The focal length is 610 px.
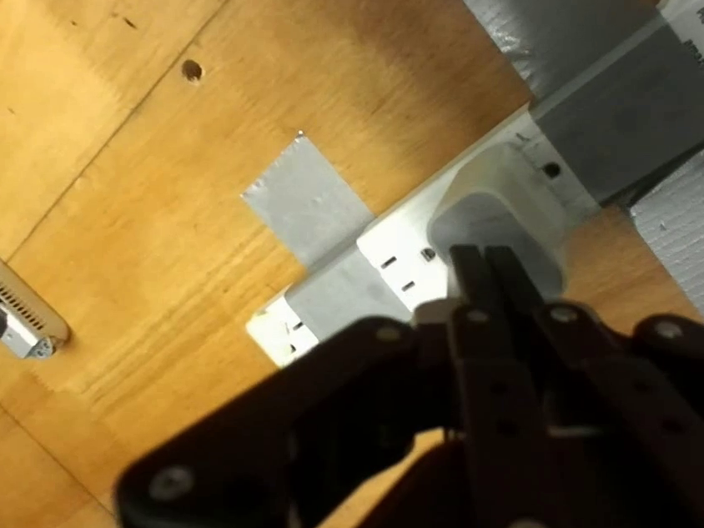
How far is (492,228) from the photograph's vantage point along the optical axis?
173 millimetres

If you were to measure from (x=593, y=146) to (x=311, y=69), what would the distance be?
0.389ft

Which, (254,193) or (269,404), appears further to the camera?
(254,193)

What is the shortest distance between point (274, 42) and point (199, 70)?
40 millimetres

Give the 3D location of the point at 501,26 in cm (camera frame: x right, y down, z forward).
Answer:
(5.4, -8.6, 21.8)

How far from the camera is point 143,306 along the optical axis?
35.0cm

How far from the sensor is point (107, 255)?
0.342m

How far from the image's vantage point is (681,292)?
0.235 m

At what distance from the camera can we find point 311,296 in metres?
0.268

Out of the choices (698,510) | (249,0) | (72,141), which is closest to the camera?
(698,510)

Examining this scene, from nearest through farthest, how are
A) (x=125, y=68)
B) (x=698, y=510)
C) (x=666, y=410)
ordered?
(x=698, y=510)
(x=666, y=410)
(x=125, y=68)

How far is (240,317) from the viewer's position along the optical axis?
12.84 inches

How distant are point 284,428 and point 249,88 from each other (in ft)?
0.665

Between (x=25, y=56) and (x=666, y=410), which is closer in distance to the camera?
(x=666, y=410)

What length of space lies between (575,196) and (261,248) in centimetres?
15.5

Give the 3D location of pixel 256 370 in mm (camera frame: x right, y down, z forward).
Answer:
(-52, 59, 339)

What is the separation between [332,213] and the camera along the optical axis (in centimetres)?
27.8

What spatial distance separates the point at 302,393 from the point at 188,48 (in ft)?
0.696

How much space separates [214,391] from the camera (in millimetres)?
358

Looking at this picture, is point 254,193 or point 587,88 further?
point 254,193

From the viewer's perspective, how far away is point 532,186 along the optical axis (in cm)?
19.3

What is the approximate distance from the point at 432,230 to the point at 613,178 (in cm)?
6.9

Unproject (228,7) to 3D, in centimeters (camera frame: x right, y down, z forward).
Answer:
(-5.0, -10.5, 25.5)
